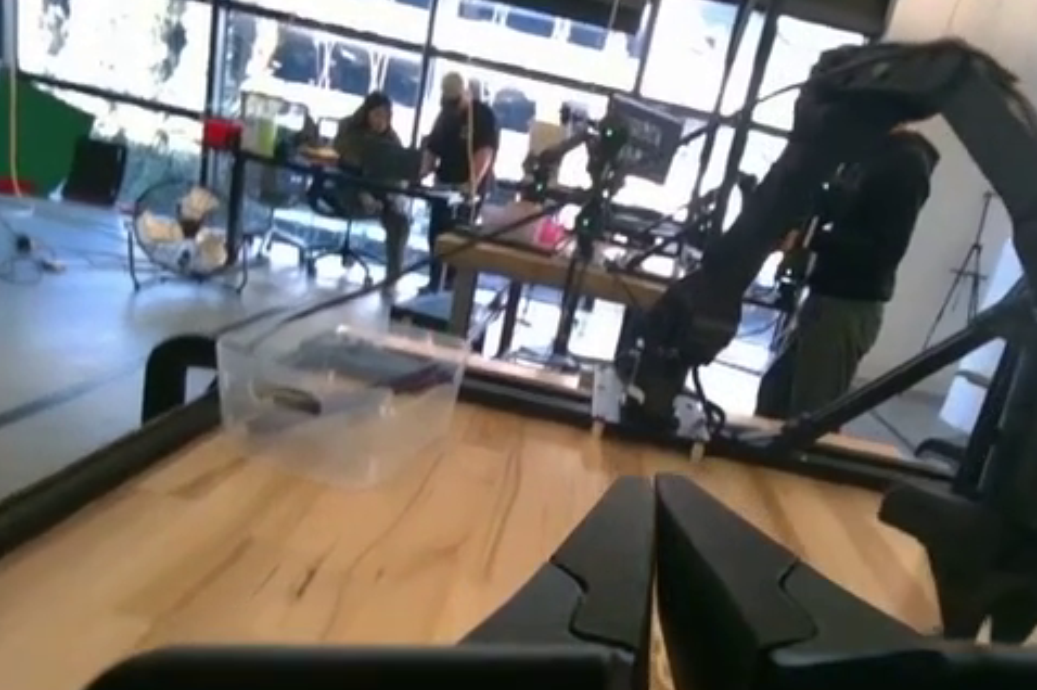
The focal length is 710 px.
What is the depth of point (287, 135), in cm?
351.0
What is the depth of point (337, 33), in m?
3.723
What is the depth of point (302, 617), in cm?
37.5
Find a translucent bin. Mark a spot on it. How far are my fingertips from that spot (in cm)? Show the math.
Where the fingertips would meet: pixel (655, 509), depth ≈ 11.0 cm
Translucent bin: pixel (337, 387), depth ≈ 49.6 cm
Forward = object depth - fingertip depth = 49.6 - 11.0 = 38.6 cm
Right of the fingertips ≈ -18.9 cm
Down from the fingertips ≈ -1.9 cm
Total distance = √(forward² + right² + down²) = √(38.6² + (-18.9)² + (-1.9)²) = 43.0 cm
